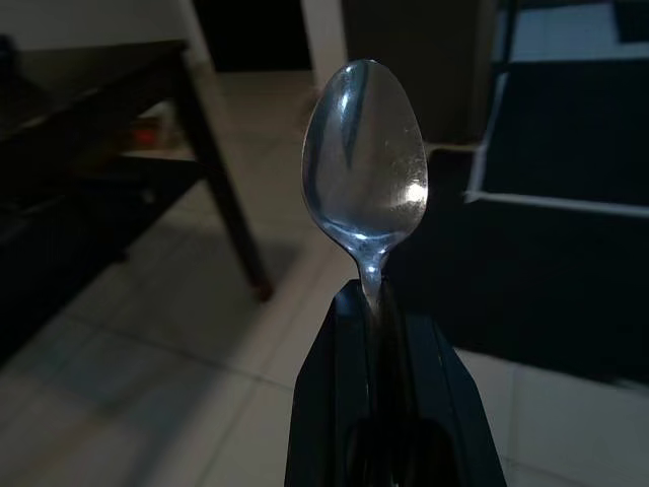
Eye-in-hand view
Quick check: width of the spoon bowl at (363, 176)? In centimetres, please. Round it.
4 centimetres
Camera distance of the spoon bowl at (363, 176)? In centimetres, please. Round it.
12 centimetres
